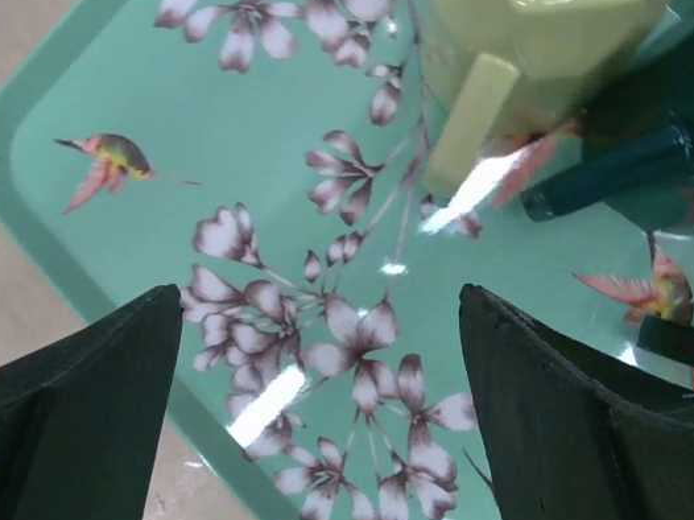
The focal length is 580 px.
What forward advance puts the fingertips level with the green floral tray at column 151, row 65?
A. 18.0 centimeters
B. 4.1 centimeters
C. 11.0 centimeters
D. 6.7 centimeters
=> A.
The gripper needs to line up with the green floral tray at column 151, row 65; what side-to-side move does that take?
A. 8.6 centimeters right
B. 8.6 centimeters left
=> B.
